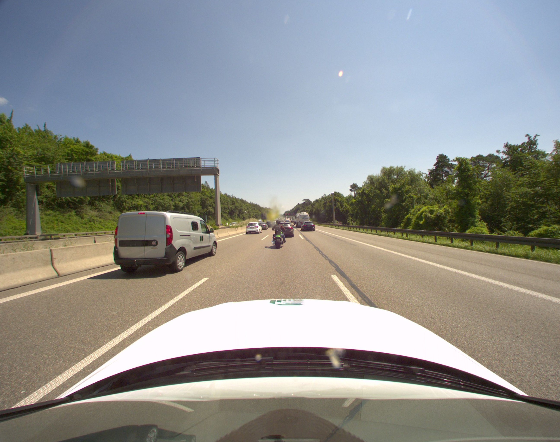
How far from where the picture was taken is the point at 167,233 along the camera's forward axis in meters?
5.92

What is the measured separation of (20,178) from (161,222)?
38.6 meters

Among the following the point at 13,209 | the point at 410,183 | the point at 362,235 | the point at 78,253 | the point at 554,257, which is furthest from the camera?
the point at 410,183

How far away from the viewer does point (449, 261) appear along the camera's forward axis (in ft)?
24.3

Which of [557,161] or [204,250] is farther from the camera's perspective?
[557,161]

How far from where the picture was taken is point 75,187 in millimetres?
24662

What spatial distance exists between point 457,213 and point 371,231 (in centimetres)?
1113

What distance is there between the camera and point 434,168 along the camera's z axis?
63140 mm

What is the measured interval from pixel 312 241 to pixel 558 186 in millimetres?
28802

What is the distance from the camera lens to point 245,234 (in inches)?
1011

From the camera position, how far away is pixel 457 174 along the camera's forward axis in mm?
25135

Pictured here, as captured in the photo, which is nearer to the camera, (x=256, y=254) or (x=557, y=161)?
(x=256, y=254)

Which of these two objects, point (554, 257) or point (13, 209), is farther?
point (13, 209)

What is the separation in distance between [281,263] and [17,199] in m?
42.9

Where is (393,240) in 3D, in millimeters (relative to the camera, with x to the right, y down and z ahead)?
(7924, 1489, 15177)

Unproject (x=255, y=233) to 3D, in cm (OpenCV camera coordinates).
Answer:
(-390, 181, 2870)

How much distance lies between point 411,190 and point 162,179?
3776cm

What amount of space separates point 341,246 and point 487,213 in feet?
116

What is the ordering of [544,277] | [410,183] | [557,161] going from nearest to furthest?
1. [544,277]
2. [557,161]
3. [410,183]

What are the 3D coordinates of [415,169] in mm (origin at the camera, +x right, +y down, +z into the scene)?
(25360, -9506, 40323)

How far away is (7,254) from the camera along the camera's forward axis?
237 inches

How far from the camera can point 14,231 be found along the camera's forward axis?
81.0ft

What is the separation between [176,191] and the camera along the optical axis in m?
24.7
